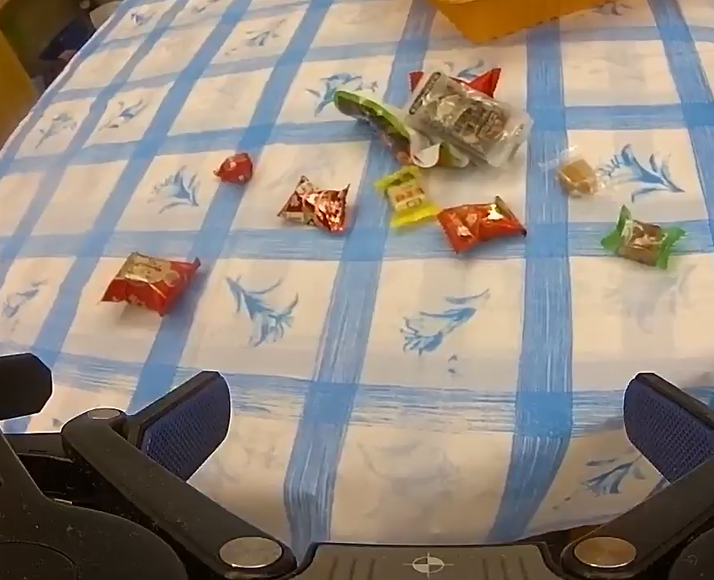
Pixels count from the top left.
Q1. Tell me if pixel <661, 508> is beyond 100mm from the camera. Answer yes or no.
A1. no

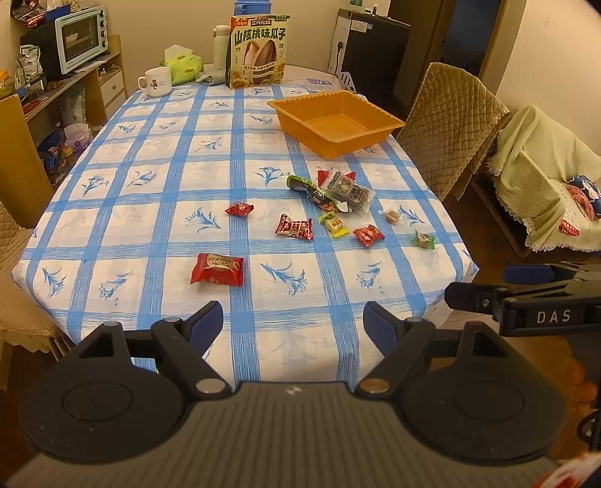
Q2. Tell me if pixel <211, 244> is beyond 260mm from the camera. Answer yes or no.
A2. yes

